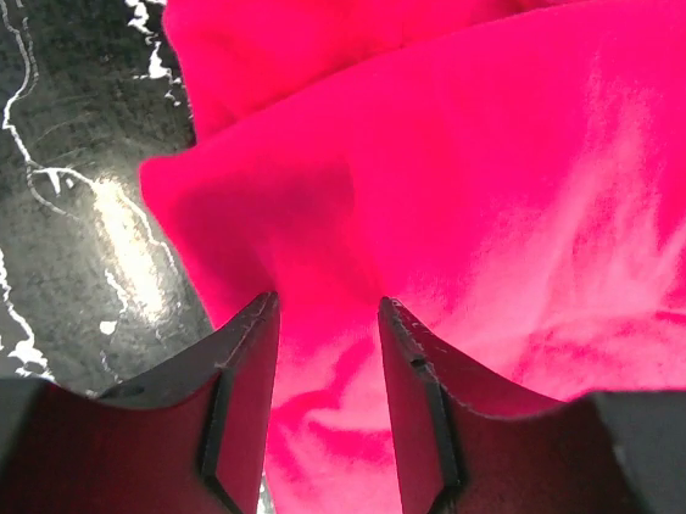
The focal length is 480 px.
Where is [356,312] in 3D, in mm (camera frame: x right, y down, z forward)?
(4, 19, 162)

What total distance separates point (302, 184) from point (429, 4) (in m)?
0.070

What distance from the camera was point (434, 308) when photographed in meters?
0.165

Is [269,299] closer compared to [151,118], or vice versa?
[269,299]

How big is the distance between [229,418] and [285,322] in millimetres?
76

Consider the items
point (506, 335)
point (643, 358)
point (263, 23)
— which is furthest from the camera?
point (643, 358)

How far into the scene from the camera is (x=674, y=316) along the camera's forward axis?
0.206m

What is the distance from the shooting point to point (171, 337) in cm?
18.6

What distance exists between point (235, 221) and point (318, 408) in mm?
79

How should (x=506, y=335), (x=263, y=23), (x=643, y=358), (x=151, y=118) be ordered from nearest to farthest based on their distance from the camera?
(x=263, y=23)
(x=151, y=118)
(x=506, y=335)
(x=643, y=358)

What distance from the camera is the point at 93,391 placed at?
0.186m

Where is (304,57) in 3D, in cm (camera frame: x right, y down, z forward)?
(-1.2, -6.1, 14.5)

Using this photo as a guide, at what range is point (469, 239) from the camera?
6.20 inches

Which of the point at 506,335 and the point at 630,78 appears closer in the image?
the point at 630,78

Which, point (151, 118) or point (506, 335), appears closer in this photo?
point (151, 118)

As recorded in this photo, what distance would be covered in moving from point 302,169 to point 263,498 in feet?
0.512

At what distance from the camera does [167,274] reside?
17.9cm

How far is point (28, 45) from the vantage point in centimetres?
14.8

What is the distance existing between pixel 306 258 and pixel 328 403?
60 mm

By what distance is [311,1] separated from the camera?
13.9 cm

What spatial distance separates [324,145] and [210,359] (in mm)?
73

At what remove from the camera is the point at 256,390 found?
11.2cm

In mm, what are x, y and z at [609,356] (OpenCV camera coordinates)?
(115, 43, 205)
